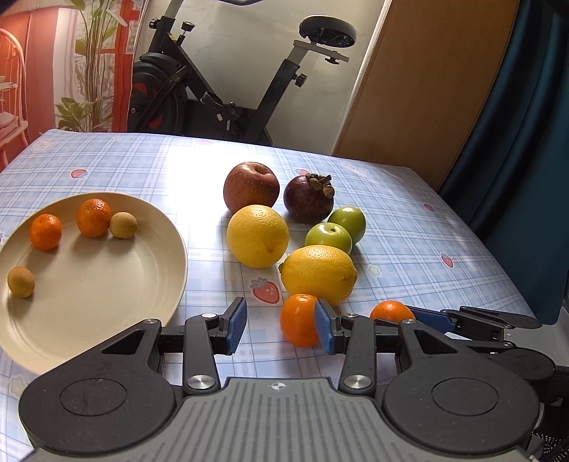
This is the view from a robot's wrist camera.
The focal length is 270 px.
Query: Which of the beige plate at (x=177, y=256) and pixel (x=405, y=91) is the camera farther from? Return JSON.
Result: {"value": "pixel (x=405, y=91)"}
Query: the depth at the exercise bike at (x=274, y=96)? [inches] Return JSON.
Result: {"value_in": 35.0}
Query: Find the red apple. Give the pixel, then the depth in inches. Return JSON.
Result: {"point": [250, 187], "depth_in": 10.6}
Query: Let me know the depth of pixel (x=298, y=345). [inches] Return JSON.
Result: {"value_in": 7.6}
